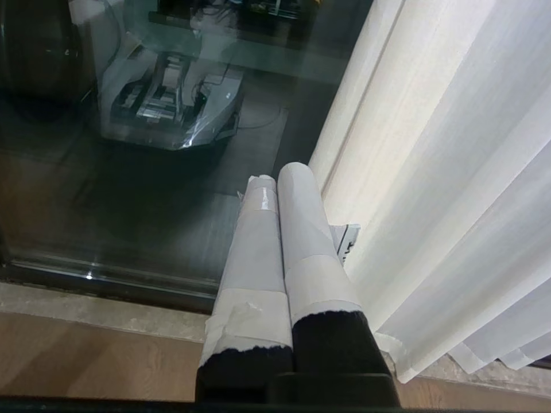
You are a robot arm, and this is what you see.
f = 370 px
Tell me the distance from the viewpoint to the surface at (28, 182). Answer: around 0.762 meters
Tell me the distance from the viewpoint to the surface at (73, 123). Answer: around 0.657 meters
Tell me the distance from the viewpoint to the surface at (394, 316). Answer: around 0.975 meters
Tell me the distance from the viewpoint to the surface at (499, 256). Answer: around 0.729 meters
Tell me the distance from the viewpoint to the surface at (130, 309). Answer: around 0.981 meters
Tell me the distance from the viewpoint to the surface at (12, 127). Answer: around 0.666 meters
